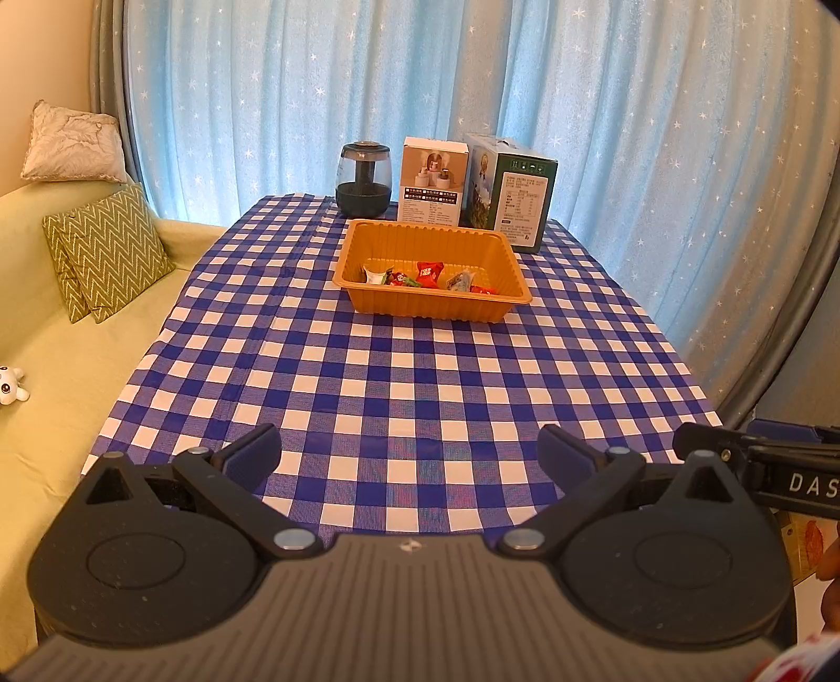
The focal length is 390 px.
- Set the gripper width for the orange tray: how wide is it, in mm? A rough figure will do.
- around 273 mm
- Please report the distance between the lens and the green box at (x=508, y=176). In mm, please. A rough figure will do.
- around 686 mm
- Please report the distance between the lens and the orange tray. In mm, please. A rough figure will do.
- around 678 mm
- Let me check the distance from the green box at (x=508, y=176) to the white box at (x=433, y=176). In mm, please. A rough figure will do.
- around 163 mm
